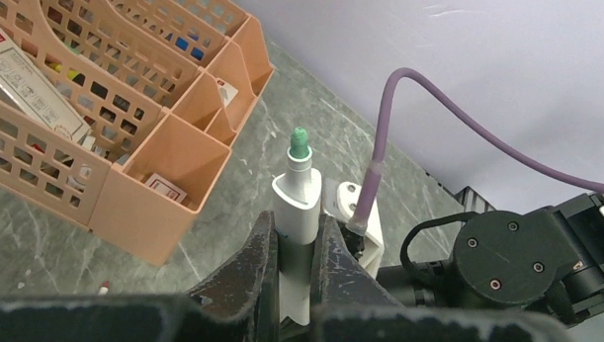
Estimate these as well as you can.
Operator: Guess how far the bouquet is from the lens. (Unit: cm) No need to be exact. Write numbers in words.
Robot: no bouquet in this image
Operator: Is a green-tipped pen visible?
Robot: yes
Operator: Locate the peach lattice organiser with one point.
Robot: <140, 201>
